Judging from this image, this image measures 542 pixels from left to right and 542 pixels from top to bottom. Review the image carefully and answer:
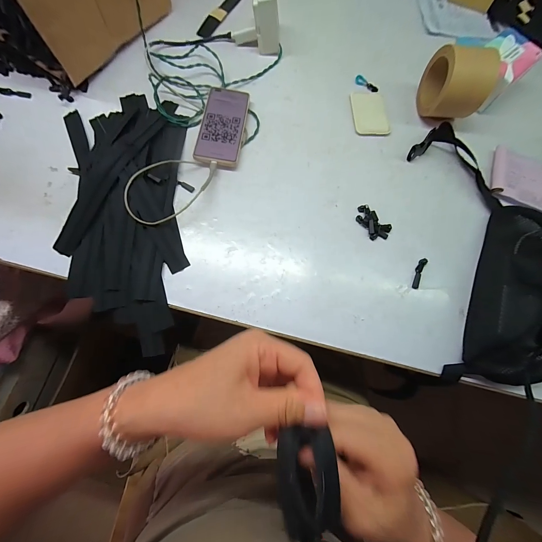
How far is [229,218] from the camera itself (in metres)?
0.417

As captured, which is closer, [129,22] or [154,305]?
[154,305]

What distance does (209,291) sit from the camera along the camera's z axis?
15.01 inches

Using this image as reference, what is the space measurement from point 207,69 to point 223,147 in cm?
20.3

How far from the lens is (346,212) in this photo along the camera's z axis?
0.431 m

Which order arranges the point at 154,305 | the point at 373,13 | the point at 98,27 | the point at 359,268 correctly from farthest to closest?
the point at 373,13 > the point at 98,27 > the point at 359,268 > the point at 154,305

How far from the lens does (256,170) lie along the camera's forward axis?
0.450 meters

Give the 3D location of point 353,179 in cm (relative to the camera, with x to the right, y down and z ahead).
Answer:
(14.6, -16.2, 44.8)

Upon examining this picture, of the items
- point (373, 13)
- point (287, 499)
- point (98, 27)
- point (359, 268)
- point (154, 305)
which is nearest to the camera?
point (287, 499)

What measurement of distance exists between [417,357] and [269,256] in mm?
263

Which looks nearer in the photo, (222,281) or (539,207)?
(222,281)

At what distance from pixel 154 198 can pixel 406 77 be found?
59.0cm

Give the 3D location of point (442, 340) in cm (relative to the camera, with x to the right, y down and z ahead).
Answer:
(25.4, 10.3, 37.4)

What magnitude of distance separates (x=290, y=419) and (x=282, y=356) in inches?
1.58

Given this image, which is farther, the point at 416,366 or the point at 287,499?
the point at 416,366

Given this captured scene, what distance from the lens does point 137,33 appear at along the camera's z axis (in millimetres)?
507

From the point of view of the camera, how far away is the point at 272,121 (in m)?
0.481

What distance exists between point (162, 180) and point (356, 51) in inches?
22.00

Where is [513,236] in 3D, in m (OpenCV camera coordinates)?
(0.378, -0.054, 0.394)

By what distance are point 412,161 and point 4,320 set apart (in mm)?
861

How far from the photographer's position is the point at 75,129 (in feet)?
1.490

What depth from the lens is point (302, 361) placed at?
18.9cm

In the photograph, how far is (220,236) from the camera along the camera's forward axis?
0.408 metres
